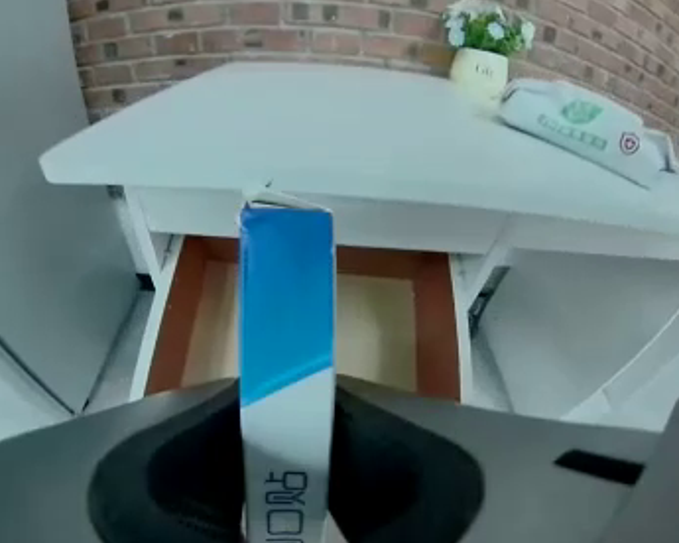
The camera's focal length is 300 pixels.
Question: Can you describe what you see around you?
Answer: I see a white desk against a brick-patterned wall, with a potted bunch of pale flowers and a white package with green markings on top. Below the desktop is a drawer with reddish-brown inner sides, and a blue and white box is held upright between my dark gripper fingers.

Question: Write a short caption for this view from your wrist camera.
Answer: A gripper holds a blue and white box in front of a white desk with a brick-patterned wall behind it.

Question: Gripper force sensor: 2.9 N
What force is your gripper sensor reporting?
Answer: 2.9 N

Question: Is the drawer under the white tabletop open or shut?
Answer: The drawer is pulled open.

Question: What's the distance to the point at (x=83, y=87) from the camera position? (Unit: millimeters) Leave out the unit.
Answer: 473

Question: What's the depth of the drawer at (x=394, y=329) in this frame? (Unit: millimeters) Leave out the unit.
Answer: 382

